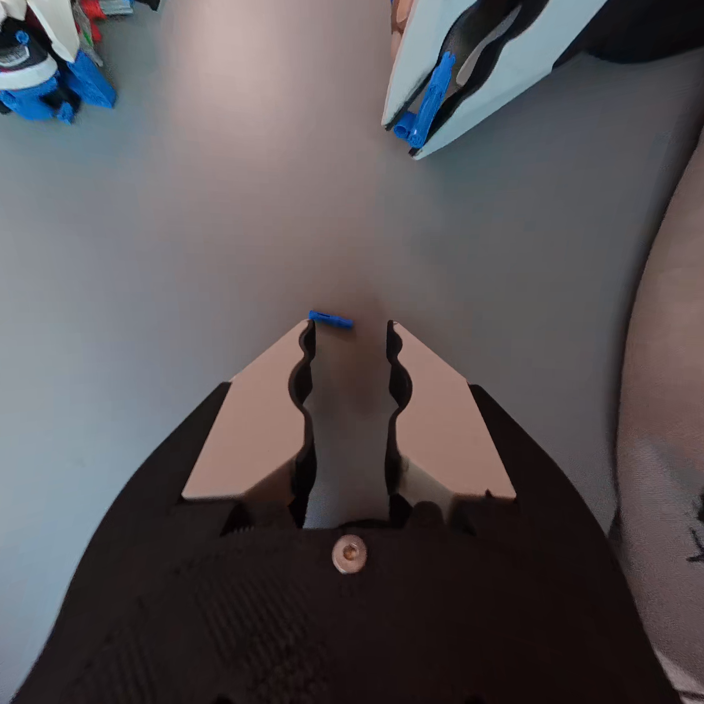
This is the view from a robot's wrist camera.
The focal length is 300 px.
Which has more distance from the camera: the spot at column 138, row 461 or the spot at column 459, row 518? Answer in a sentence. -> Comparing the spot at column 138, row 461 and the spot at column 459, row 518, the more distant object is the spot at column 138, row 461.
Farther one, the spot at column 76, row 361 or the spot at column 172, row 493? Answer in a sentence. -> For the spot at column 76, row 361 versus the spot at column 172, row 493, the deeper object is the spot at column 76, row 361.
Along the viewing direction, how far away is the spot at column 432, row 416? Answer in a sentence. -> Measured from the camera, the spot at column 432, row 416 is 3.2 inches away.
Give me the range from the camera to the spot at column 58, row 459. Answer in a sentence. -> Along the camera's viewing axis, the spot at column 58, row 459 is 5.8 inches out.
